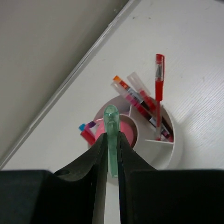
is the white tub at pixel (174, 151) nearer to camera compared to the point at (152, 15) Yes.
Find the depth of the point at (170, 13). The camera is 41.3 cm from the point at (170, 13).
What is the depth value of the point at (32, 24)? Somewhere near 40.8 cm.
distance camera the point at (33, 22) 40.6 cm or so.
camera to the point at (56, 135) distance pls About 49.4 cm from the camera.
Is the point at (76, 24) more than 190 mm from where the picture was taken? Yes.
